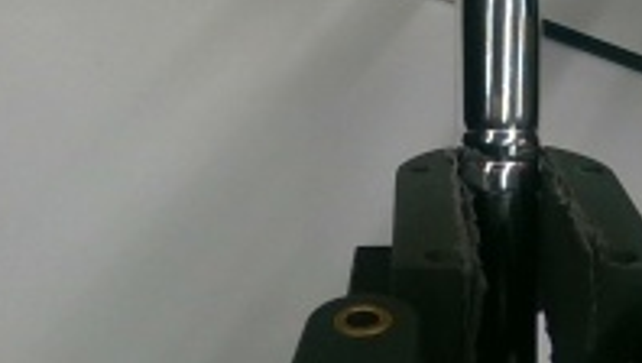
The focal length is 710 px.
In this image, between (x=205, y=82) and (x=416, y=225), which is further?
(x=205, y=82)

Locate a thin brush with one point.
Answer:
(546, 27)

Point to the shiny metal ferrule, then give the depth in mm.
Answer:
[497,4], 94 mm

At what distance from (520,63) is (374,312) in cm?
4.3

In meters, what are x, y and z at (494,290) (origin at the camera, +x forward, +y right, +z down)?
(0.088, 0.022, 0.014)

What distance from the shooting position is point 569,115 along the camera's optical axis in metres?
0.25

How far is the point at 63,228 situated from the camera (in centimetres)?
24.0

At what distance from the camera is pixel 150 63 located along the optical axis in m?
0.27

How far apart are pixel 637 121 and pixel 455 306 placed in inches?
7.95

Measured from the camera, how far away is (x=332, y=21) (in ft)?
0.91

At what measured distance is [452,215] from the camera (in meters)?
0.08

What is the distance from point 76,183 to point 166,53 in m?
0.06

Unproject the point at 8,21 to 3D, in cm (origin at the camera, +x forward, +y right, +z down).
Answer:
(28.8, -11.7, -6.1)

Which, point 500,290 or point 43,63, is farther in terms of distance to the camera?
point 43,63

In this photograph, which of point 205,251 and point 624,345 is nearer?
point 624,345

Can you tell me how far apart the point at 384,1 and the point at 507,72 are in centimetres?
19.7

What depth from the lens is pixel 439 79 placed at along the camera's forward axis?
26.0 centimetres

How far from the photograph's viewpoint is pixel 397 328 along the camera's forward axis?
2.72 inches

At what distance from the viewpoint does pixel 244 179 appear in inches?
9.62
